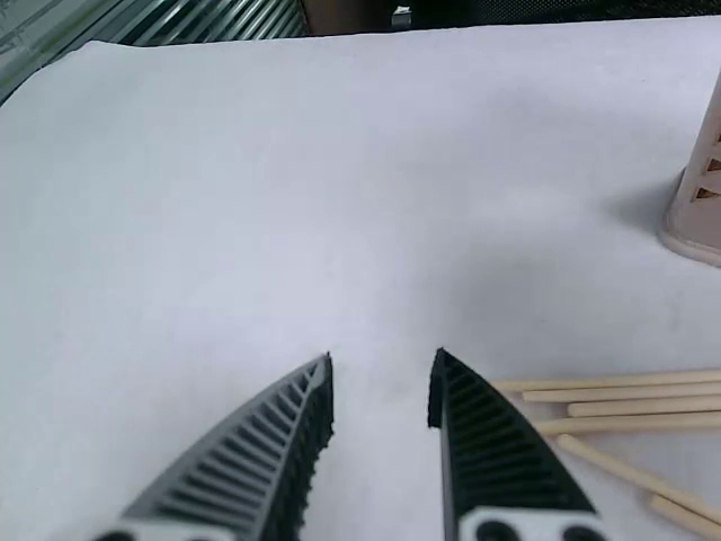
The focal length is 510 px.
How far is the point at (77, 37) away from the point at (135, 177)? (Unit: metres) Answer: 0.332 metres
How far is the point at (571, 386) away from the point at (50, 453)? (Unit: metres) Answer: 0.236 metres
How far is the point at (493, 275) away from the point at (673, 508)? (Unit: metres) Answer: 0.120 metres
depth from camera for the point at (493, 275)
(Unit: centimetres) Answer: 25.4 centimetres
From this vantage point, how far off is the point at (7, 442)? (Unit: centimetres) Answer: 24.5 centimetres
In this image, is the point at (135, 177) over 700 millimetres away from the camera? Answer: no
